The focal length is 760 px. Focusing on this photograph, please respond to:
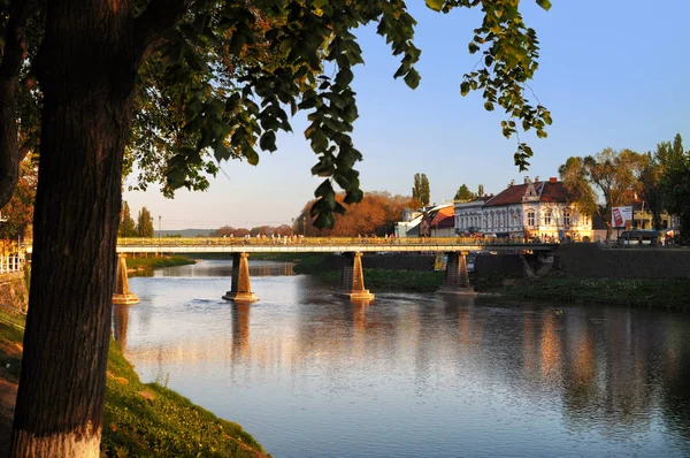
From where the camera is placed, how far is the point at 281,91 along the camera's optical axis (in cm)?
457

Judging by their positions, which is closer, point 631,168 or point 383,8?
point 383,8

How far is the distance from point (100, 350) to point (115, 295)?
183 feet

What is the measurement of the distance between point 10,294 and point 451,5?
1352 inches

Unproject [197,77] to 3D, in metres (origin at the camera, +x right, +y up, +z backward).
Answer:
(-1.55, 1.59, -7.94)

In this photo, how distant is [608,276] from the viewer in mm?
64062

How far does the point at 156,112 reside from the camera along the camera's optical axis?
12.3 m

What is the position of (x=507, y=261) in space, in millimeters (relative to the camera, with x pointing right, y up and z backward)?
(16539, -3331, -76875)

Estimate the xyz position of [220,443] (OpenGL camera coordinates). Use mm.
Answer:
(-2096, -3602, -12703)

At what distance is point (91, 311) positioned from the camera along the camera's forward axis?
15.8 ft

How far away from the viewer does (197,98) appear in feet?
13.6

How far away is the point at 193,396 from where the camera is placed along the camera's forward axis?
24234mm

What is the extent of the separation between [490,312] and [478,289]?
71.3 ft

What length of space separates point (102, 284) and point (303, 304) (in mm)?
53025

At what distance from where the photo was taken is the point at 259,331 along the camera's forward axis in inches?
1603

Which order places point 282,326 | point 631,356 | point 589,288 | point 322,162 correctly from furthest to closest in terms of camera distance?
point 589,288
point 282,326
point 631,356
point 322,162

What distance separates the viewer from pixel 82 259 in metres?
4.78

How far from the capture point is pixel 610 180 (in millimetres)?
78625

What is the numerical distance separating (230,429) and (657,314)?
1499 inches

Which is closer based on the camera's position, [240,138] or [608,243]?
[240,138]

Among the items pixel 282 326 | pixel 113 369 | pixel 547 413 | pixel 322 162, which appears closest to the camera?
pixel 322 162

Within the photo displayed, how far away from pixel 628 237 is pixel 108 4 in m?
71.4

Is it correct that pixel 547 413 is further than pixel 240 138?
Yes
